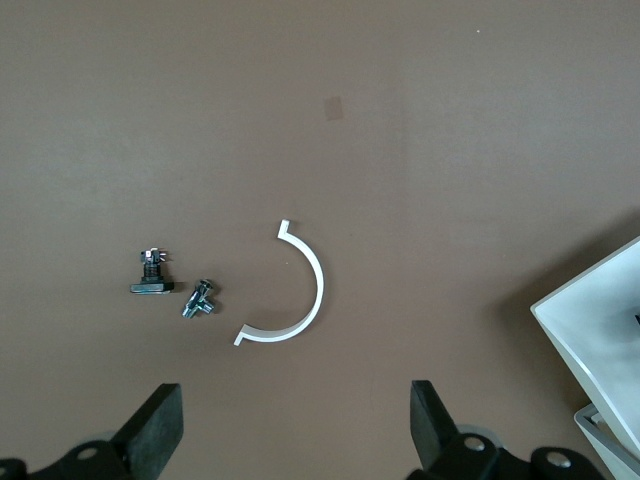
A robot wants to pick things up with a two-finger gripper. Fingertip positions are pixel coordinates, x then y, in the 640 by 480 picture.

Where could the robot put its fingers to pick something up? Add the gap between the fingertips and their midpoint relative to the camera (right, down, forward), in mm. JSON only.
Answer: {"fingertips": [[305, 302], [325, 310]], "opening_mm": 31, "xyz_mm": [-11, 91, 565]}

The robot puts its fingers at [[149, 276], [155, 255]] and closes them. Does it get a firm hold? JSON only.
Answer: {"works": false, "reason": "too_narrow"}

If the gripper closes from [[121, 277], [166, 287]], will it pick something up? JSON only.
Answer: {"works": false, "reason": "finger_hits_object"}

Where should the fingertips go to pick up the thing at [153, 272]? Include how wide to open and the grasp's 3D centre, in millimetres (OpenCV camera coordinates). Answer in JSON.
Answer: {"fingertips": [[149, 244], [155, 296]], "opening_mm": 77, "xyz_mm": [-251, 39, 568]}

